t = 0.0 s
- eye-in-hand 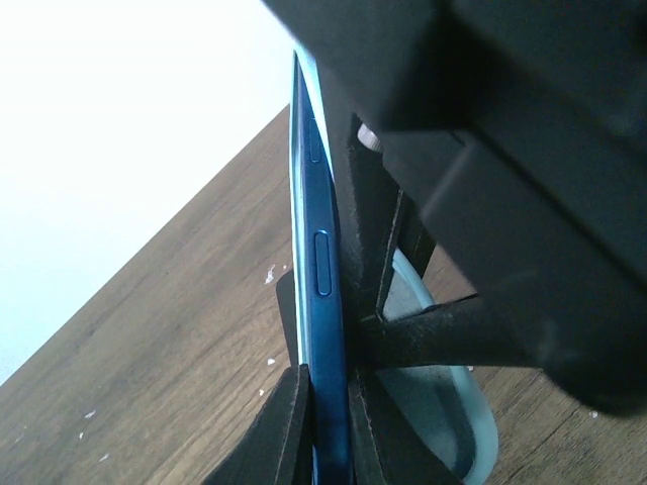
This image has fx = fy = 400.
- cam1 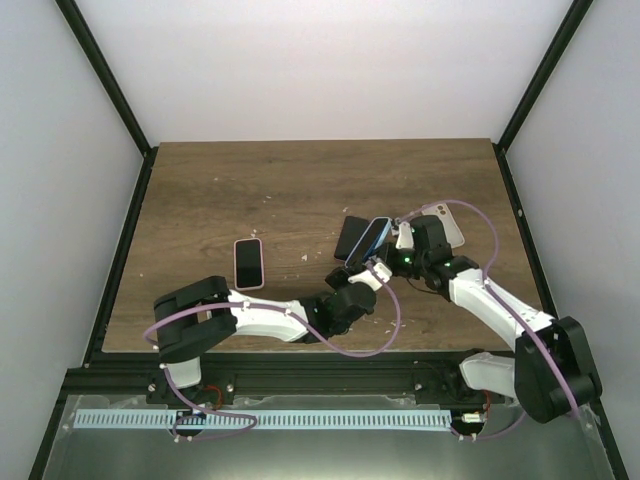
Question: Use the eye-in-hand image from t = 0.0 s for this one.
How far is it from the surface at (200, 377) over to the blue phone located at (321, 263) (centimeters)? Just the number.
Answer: 27.5

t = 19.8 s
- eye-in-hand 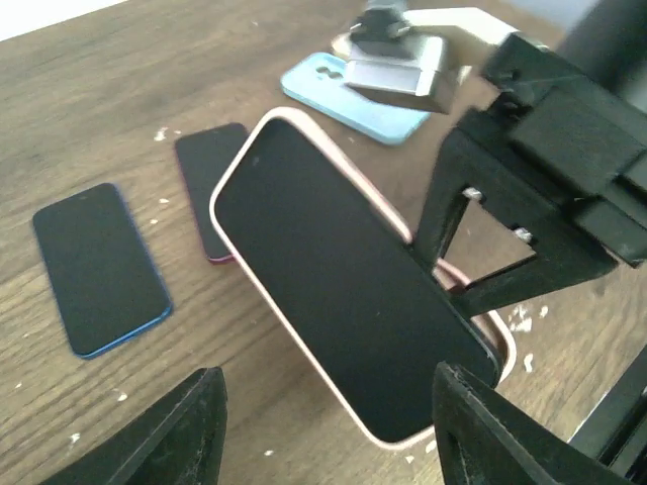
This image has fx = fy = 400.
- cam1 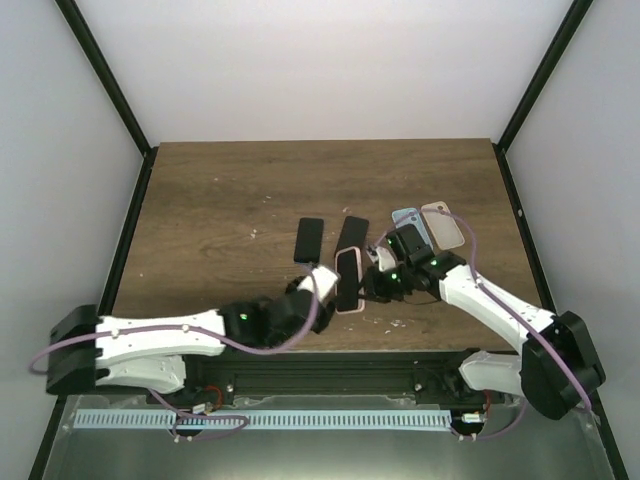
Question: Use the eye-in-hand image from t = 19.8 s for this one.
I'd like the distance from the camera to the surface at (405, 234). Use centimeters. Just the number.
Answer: 16.0

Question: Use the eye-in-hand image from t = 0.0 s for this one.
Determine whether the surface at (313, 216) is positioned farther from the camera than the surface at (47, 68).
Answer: no

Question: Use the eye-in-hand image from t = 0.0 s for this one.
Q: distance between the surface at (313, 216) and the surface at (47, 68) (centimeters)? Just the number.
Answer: 51.2

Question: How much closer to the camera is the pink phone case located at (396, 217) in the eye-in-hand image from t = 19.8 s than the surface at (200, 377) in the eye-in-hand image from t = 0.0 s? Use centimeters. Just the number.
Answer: 16.6

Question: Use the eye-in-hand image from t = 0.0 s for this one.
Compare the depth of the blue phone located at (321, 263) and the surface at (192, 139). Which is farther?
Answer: surface at (192, 139)

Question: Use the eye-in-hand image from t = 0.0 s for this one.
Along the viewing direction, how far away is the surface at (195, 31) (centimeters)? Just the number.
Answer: 50.3

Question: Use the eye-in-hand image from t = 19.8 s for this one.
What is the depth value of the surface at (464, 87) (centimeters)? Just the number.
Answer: 43.6

